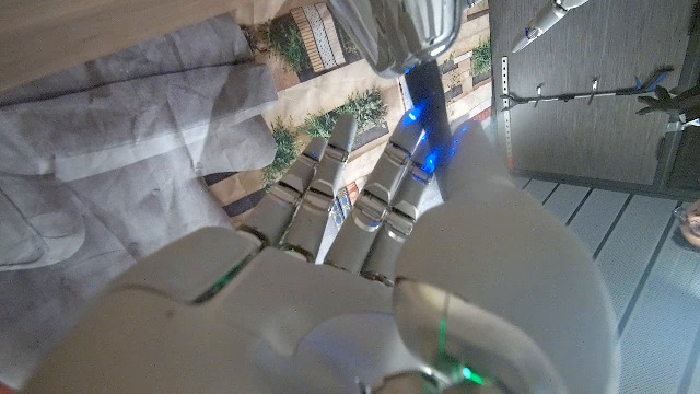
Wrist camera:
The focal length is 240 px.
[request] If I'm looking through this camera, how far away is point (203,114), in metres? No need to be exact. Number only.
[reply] 0.49
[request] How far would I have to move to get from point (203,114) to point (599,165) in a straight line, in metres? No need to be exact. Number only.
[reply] 2.35
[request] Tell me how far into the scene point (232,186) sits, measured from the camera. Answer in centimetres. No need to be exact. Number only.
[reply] 54
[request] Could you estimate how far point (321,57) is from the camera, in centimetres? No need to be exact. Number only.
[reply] 56
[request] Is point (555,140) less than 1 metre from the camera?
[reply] no
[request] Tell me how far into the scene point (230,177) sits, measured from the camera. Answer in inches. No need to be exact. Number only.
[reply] 21
